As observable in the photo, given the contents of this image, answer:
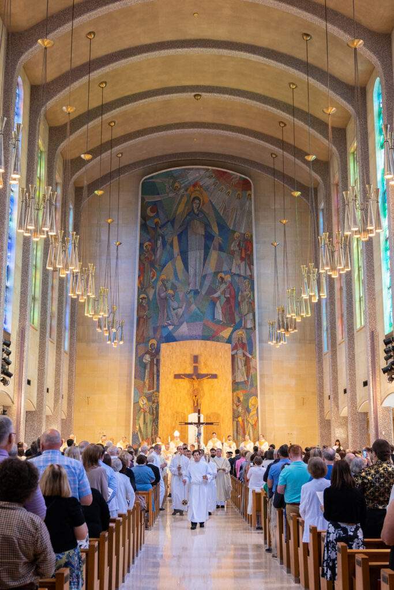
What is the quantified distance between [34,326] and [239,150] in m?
11.4

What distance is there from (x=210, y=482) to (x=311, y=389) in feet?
39.2

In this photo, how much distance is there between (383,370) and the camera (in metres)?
16.1

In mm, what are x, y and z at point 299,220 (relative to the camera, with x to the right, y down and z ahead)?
(4266, -3097, 28609)

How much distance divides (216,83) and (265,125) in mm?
2898

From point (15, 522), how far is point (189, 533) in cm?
1010

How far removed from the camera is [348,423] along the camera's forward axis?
22.4 metres

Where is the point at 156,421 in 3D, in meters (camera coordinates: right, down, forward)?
(-1.57, 4.92, 26.61)

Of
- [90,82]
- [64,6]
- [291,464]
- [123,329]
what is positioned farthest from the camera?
[123,329]

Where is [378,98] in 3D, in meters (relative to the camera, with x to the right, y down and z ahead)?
(5.05, -5.45, 19.02)

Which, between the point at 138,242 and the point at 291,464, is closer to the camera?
the point at 291,464

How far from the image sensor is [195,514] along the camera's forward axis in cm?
1371

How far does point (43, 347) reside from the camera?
21.9m

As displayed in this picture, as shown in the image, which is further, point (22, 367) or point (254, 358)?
point (254, 358)

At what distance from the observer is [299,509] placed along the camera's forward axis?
7.84 m

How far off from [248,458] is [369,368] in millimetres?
4394

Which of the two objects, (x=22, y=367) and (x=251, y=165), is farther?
(x=251, y=165)

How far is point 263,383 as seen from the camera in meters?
27.1

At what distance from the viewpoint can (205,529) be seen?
1370cm

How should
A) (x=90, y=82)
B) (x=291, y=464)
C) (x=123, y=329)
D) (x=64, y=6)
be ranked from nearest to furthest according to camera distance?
(x=291, y=464) < (x=64, y=6) < (x=90, y=82) < (x=123, y=329)

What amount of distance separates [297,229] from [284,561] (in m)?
20.4

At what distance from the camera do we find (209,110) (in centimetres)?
2495

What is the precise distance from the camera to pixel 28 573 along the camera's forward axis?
3.46m
